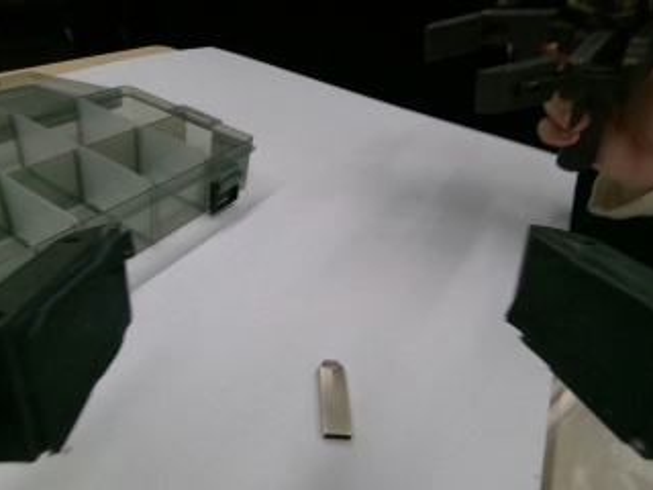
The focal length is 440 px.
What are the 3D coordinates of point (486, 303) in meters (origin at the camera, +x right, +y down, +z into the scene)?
(0.099, 0.036, 0.284)

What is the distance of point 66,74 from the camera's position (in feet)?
1.453

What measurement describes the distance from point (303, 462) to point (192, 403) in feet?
0.174

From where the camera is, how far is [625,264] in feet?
0.269

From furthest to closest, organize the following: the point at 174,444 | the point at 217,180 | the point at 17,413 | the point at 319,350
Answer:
1. the point at 217,180
2. the point at 319,350
3. the point at 174,444
4. the point at 17,413

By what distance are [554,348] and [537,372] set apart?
0.591 feet

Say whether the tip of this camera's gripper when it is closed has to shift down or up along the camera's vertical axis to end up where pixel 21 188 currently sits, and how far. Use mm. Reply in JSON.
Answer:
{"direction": "up", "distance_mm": 31}

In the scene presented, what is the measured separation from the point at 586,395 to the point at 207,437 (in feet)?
0.474

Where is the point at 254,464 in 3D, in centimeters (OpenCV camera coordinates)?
(-2.9, 8.7, 17.3)

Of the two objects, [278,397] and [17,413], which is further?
[278,397]

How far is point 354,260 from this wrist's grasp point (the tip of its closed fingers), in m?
0.181

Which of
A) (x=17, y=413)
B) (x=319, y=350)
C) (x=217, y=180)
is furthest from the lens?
(x=217, y=180)

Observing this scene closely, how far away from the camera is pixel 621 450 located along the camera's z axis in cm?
21.4

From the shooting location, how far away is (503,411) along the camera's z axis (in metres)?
0.220

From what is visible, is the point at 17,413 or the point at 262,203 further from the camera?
the point at 262,203

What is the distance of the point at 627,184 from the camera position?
33.4 cm

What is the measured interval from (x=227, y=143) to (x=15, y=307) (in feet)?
0.917

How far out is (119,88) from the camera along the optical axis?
13.75 inches

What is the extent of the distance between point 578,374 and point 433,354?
0.163 metres

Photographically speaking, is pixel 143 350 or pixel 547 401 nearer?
pixel 143 350

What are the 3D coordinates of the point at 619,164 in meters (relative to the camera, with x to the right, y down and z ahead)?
(0.205, -0.057, 0.326)

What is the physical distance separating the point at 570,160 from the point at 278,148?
23.2 centimetres

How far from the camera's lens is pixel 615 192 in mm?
349

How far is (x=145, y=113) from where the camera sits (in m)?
0.346

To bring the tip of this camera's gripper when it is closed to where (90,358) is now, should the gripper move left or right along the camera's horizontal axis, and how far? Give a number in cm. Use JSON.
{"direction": "left", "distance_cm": 4.2}

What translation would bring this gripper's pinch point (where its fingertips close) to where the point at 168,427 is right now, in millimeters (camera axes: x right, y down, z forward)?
(-66, 73, 65)

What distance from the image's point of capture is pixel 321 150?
41.7cm
